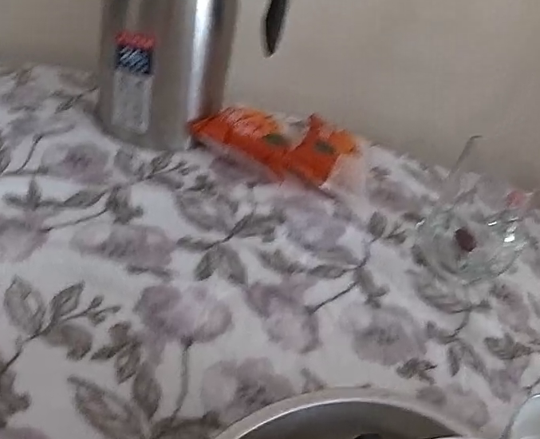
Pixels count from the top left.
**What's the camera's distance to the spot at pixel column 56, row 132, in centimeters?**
About 45.9 cm from the camera.

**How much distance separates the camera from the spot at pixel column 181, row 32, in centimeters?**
I'd estimate 40.6 cm.

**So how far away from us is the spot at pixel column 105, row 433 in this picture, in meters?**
The spot at pixel column 105, row 433 sits about 0.254 m away.

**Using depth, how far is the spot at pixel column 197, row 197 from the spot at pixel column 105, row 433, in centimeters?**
The distance is about 22.7 cm.

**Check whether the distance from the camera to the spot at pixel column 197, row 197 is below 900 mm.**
yes

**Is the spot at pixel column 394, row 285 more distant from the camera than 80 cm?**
no

